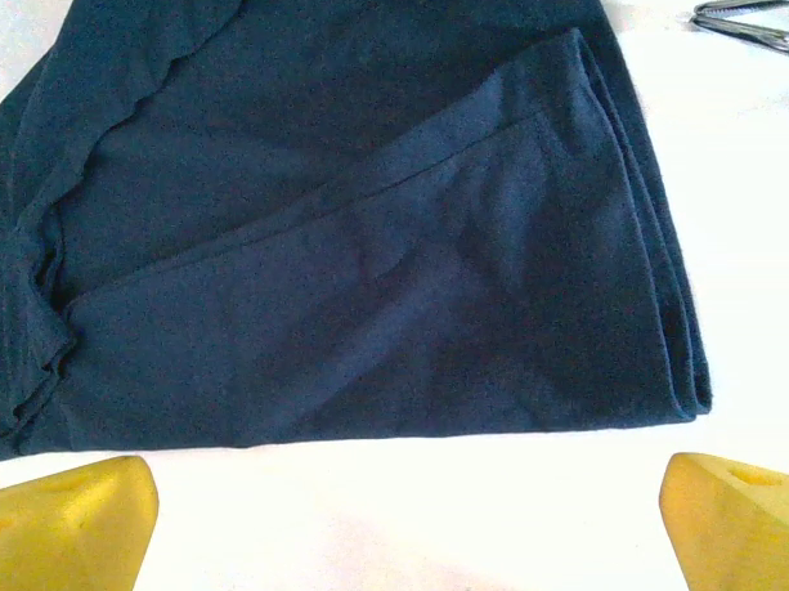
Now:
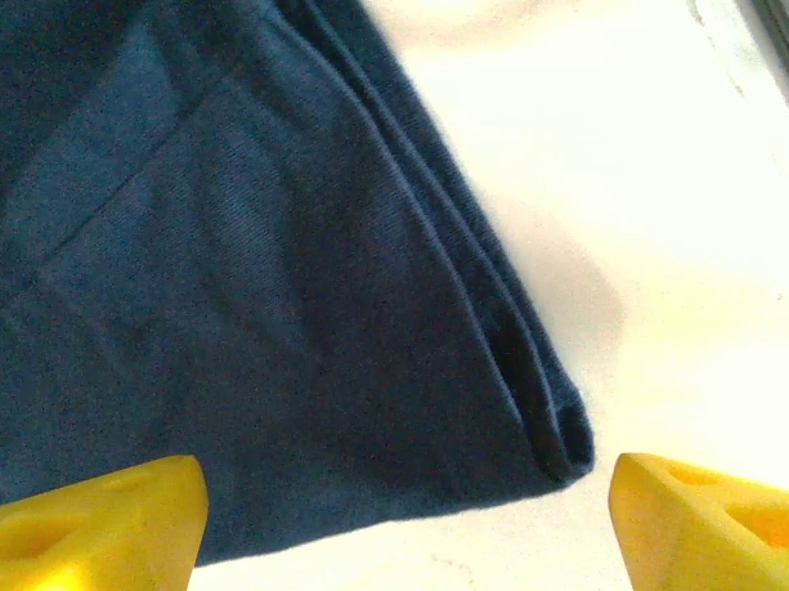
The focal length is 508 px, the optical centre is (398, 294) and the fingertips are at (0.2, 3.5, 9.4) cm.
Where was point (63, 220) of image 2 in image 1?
[401, 172]
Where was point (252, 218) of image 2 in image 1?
[518, 199]
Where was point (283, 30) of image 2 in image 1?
[589, 94]
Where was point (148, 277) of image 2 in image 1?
[427, 222]
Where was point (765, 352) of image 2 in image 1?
out of view
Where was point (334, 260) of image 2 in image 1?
[564, 236]
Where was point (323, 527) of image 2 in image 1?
[496, 424]
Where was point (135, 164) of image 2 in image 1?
[459, 149]
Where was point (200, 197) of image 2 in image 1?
[491, 178]
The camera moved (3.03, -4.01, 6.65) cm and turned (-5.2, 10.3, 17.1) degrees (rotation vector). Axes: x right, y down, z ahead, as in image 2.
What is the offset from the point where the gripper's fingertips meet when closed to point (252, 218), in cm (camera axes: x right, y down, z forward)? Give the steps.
In image 1: (518, 199)
Lens distortion: small
With the camera's turn undone = (518, 199) rotated by (5.2, -10.3, -17.1) degrees = (388, 135)
Shift in x = 388 − 252 = 136 px
Pixels from centre = 388 − 398 = -10 px
Depth = (focal length × move right − pixels from centre × move ahead) / shift = (508 × 3.03 − (-10) × 6.65) / 136 = (1539.24 − (-66.5)) / 136 = 1605.74 / 136 = 11.8 cm
Right of the camera = (x − centre x) × depth / focal length = (252 − 398) × 11.8 / 508 = -3.4 cm
Down from the camera = (y − centre y) × depth / focal length = (218 − 294) × 11.8 / 508 = -1.8 cm
From the fingertips = (right, down, depth) − fingertips = (-3.4, -1.8, 11.8) − (0.2, 3.5, 9.4) = (-3.6, -5.3, 2.4) cm
Between the fingers? no
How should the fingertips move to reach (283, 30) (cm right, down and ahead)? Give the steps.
In image 1: (589, 94)
Lens distortion: small
With the camera's turn undone = (589, 94) rotated by (5.2, -10.3, -17.1) degrees = (425, 13)
Shift in x = 425 − 283 = 142 px
Pixels from centre = 425 − 398 = 27 px
Depth = (focal length × move right − pixels from centre × move ahead) / shift = (508 × 3.03 − 27 × 6.65) / 142 = (1539.24 − 179.55) / 142 = 1359.69 / 142 = 9.6 cm
Right of the camera = (x − centre x) × depth / focal length = (283 − 398) × 9.6 / 508 = -2.2 cm
Down from the camera = (y − centre y) × depth / focal length = (30 − 294) × 9.6 / 508 = -5.0 cm
From the fingertips = (right, down, depth) − fingertips = (-2.2, -5.0, 9.6) − (0.2, 3.5, 9.4) = (-2.4, -8.5, 0.2) cm
Between the fingers? no
